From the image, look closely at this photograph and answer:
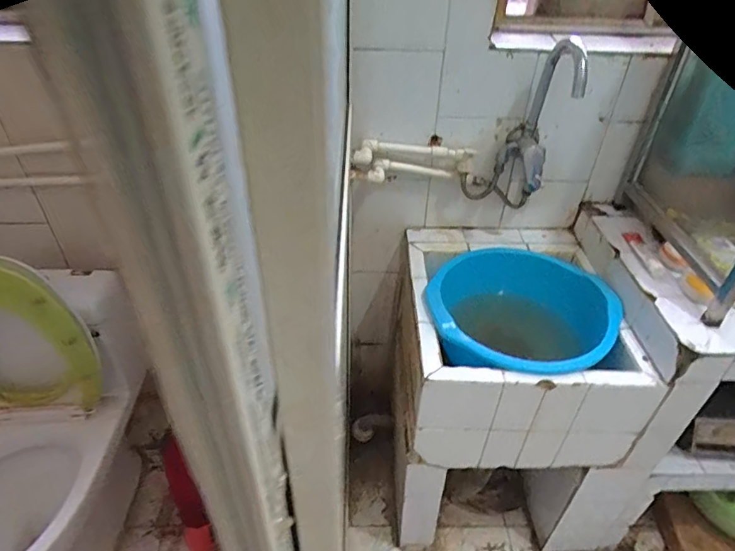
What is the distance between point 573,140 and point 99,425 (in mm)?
1447

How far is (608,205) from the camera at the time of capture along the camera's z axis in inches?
51.36

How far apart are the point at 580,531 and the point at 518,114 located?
1.202 metres

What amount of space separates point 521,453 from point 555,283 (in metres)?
0.404

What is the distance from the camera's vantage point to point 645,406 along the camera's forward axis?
97.4cm

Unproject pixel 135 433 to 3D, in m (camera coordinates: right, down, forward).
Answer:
(-0.855, 0.581, 1.768)

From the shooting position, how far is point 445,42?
3.407 ft

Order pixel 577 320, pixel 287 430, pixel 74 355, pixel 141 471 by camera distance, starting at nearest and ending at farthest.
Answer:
pixel 287 430, pixel 577 320, pixel 74 355, pixel 141 471

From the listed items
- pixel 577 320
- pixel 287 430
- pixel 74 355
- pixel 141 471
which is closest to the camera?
pixel 287 430

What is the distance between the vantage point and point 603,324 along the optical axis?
1.062 m

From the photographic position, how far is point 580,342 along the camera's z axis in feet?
3.549

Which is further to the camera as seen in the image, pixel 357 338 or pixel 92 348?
pixel 357 338

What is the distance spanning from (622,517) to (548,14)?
1342 millimetres

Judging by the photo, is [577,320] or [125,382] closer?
[577,320]

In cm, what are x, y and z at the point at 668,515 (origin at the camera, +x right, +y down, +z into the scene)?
(94.1, 75.0, 150.1)

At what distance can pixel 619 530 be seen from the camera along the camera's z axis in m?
1.395

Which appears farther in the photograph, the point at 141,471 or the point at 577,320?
the point at 141,471

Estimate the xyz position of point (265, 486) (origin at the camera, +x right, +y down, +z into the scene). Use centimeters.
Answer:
(-7.0, 14.4, 32.8)

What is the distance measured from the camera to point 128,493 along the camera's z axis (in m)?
1.555

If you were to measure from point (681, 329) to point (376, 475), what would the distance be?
109.2 cm

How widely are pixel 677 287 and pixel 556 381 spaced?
36.3cm

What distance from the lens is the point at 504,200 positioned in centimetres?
130.2

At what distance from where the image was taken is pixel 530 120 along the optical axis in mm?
1126
